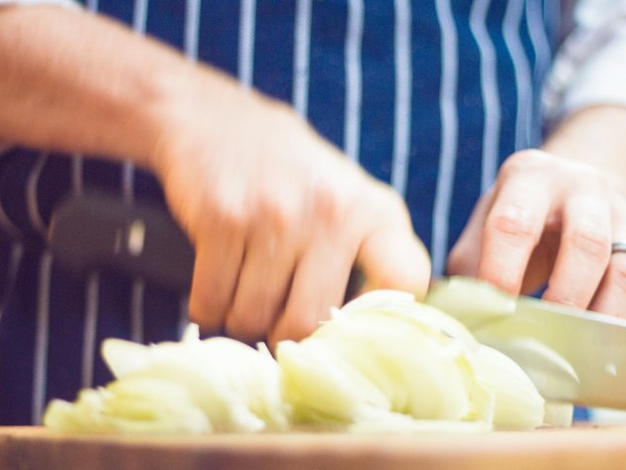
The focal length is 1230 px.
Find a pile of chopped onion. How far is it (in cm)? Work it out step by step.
Location: (314, 378)
Opposite edges: (52, 401), (521, 370)
Size in pixels = √((521 - 52)² + (401 - 370)²) = 470 px
Real size ≈ 18.0 cm
Distance = focal length × real size / size in pixels = 1230 × 18.0 / 470 = 47.1 cm
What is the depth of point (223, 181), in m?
0.547
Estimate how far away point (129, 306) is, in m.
0.681
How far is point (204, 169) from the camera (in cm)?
55.0
